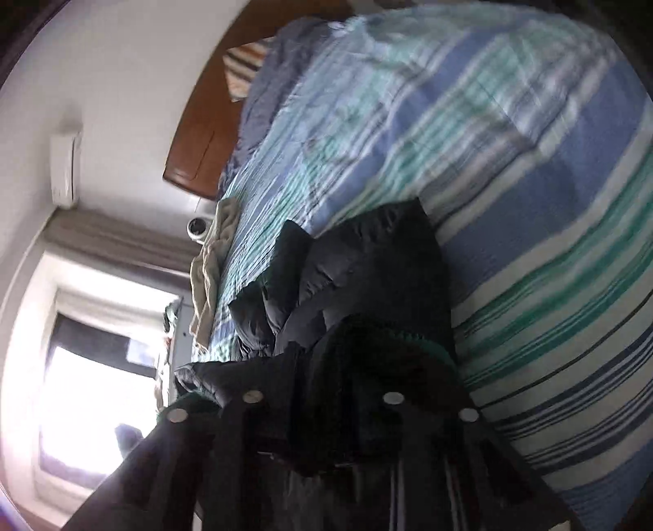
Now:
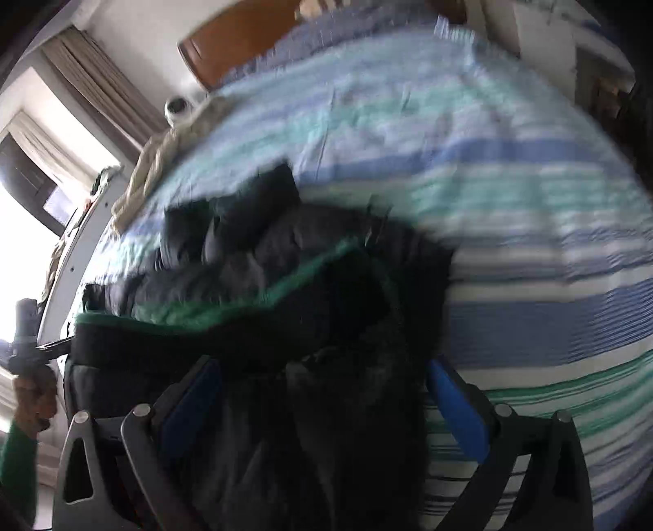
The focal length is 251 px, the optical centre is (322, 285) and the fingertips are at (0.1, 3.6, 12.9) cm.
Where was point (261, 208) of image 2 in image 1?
[290, 262]
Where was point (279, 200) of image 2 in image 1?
[300, 248]
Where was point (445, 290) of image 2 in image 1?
[435, 234]
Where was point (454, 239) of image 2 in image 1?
[424, 190]
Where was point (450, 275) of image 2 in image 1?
[431, 220]
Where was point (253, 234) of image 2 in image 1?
[293, 286]
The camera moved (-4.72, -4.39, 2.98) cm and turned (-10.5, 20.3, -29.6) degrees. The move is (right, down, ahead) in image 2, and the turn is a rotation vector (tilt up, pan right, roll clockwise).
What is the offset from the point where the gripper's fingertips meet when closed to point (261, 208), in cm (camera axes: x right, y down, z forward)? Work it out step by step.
In image 1: (290, 262)
Lens distortion: too large to triangulate
Estimated depth ~ 25.0 cm
Right of the camera ~ -6.4 cm
Down from the camera ~ -8.0 cm
Offset = (right, down, depth) - fingertips = (-6.4, -8.0, 25.0) - (0.1, 3.6, 12.9) = (-6.5, -11.6, 12.1) cm
If I closed now, would that point be between the fingertips? no
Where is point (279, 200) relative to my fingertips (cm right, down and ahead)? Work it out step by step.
In image 1: (300, 248)
Lens distortion: small
Corrected for the turn = (300, 248) rotated by (10.5, -20.3, 29.6) degrees = (242, 164)
Shift in x = 242 - 279 = -37 px
Pixels from centre = 242 - 322 = -80 px
Depth = (focal length * move right - pixels from centre * move ahead) / shift = (251 * (-4.72) - (-80) * 2.98) / (-37) = (-1184.72 - (-238.4)) / (-37) = -946.32 / (-37) = 25.6 cm
Right of the camera ~ -4.5 cm
Down from the camera ~ -9.1 cm
Offset = (right, down, depth) - fingertips = (-4.5, -9.1, 25.6) - (0.1, 3.6, 12.9) = (-4.6, -12.7, 12.7) cm
If I closed now, would that point be between the fingertips? no
